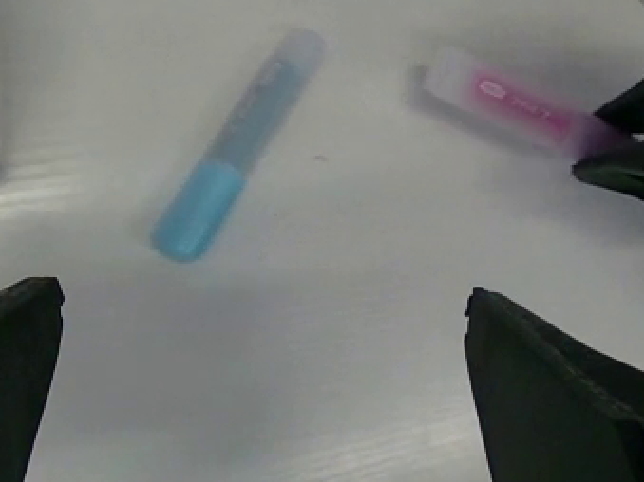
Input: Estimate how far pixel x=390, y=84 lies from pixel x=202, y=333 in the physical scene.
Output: 15.0 cm
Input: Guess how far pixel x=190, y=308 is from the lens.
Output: 32.8 cm
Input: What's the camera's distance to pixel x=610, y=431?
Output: 8.3 cm
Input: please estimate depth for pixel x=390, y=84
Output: 36.5 cm
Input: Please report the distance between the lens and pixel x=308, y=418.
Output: 35.1 cm
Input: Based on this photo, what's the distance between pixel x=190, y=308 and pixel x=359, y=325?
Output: 8.3 cm
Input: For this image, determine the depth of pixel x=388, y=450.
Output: 36.7 cm
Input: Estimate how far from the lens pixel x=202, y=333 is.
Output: 33.0 cm
